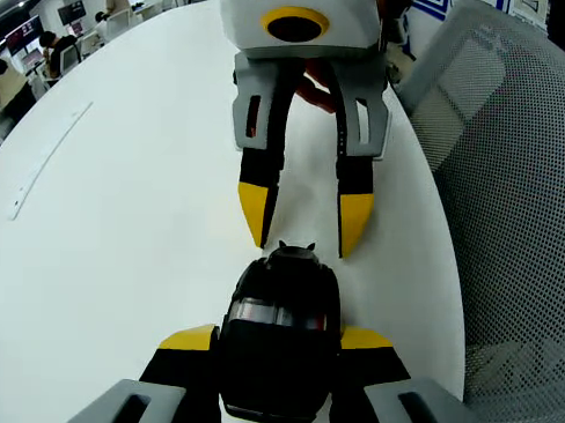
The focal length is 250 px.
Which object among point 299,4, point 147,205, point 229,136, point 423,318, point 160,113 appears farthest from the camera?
point 160,113

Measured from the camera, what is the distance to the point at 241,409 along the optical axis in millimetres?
74

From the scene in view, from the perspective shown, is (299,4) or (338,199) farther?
(338,199)

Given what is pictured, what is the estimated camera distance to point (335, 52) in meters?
0.113

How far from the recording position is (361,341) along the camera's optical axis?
0.085 metres

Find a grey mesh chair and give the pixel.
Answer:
[543, 202]

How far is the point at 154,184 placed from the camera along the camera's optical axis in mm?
236

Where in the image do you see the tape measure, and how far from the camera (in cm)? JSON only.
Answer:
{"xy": [279, 333], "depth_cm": 7.7}

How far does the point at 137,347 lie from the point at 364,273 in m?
0.189

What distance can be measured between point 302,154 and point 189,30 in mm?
746

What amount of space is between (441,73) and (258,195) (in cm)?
32.1

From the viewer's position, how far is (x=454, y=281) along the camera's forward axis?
6.30 inches

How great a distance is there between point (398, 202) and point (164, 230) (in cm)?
21.3

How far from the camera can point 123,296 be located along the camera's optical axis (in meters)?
0.171

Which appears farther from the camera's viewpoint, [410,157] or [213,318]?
[410,157]

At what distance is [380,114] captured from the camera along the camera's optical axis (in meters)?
0.127

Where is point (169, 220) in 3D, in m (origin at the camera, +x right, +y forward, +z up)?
(-0.104, 0.210, -0.008)

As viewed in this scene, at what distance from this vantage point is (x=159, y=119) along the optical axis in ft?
1.002

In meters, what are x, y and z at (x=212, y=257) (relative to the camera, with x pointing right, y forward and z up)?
(-0.056, 0.188, -0.037)
